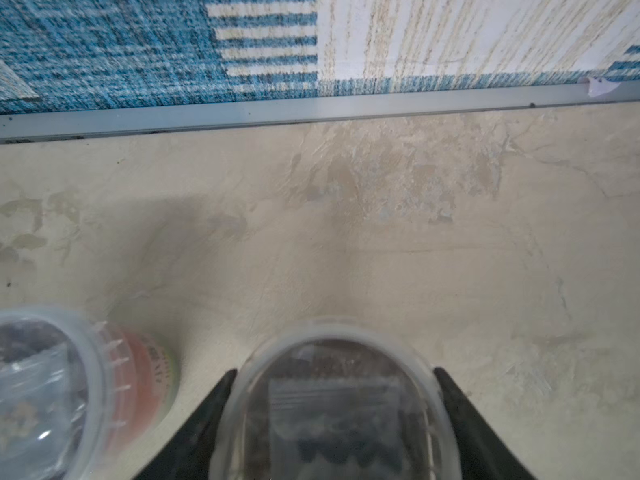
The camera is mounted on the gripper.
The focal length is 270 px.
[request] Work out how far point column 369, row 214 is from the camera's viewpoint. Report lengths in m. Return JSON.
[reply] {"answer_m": 0.181}
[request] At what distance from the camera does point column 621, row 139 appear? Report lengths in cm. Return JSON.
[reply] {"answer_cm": 20.0}
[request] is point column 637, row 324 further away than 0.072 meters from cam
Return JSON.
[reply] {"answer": true}
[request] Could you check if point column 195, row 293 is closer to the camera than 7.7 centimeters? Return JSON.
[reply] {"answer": false}
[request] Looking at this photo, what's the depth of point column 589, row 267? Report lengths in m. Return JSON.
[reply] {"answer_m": 0.171}
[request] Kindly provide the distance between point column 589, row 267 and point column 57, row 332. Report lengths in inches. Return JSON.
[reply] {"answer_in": 11.0}
